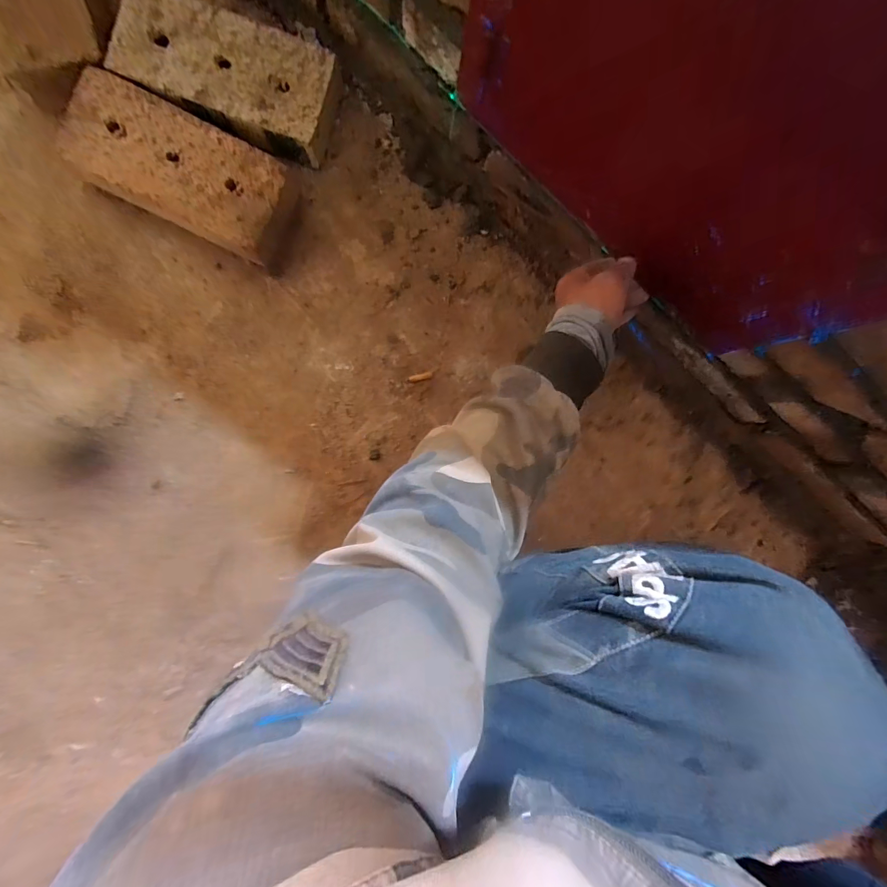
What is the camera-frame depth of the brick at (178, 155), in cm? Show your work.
Edge pixels: (65, 110), (291, 222)
Real size across the view ≈ 29.4 cm
Size in pixels = √((291 − 65)² + (222 − 110)²) = 252 px
Focal length ≈ 410 px
Distance = focal length × real size / size in pixels = 410 × 29.4 / 252 = 47.8 cm
